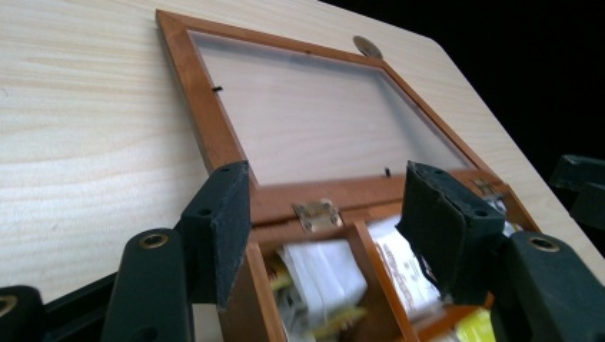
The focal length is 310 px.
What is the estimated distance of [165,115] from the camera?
0.202 m

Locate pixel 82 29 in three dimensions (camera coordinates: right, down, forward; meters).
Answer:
(-0.148, -0.095, 0.206)

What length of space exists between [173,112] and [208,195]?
0.484ft

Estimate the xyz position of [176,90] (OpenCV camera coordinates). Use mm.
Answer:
(-88, -56, 217)

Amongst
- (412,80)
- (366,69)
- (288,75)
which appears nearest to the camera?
(288,75)

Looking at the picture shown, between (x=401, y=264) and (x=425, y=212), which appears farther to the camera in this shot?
(x=401, y=264)

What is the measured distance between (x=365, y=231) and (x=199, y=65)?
0.487ft

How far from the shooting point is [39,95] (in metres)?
0.168

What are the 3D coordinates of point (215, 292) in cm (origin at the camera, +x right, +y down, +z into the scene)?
(-2.1, 2.9, 7.3)

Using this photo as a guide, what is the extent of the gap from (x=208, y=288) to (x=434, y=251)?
0.056 metres

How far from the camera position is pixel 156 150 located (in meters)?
0.185

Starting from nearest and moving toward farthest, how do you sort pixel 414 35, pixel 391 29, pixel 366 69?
pixel 366 69 < pixel 391 29 < pixel 414 35

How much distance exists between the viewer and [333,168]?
0.253 meters

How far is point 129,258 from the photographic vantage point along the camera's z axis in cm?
6.1

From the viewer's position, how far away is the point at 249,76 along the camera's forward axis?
263 millimetres

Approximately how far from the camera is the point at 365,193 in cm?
18.1

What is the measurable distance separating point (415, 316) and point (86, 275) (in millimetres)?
164

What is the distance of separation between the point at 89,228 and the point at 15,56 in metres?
0.113

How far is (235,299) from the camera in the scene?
0.444 feet

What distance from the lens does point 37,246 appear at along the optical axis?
13.4 centimetres

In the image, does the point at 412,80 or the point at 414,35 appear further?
the point at 414,35

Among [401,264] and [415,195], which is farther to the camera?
[401,264]

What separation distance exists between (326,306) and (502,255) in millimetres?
86
